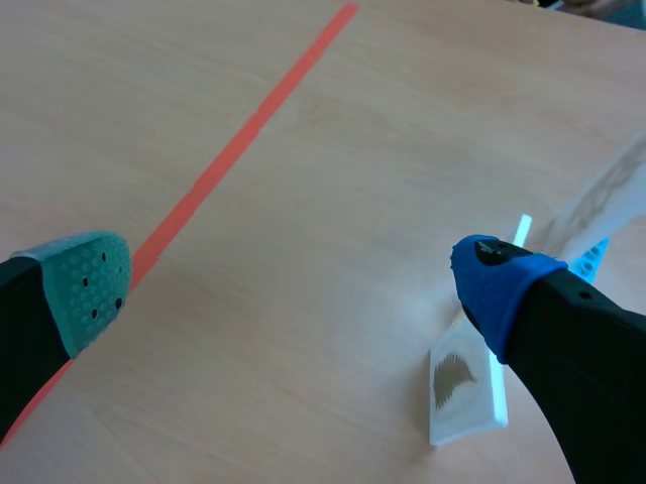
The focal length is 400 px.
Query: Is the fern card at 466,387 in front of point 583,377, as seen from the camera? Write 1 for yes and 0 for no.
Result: 0
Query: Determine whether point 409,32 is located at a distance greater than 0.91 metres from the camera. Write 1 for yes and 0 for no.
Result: 0
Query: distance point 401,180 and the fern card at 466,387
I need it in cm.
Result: Estimated: 21.4 centimetres.
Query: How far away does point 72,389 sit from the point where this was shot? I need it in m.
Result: About 0.288 metres from the camera.
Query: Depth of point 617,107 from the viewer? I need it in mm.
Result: I'd estimate 411 millimetres.
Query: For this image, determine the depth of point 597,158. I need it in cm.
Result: Maybe 38.0 centimetres.
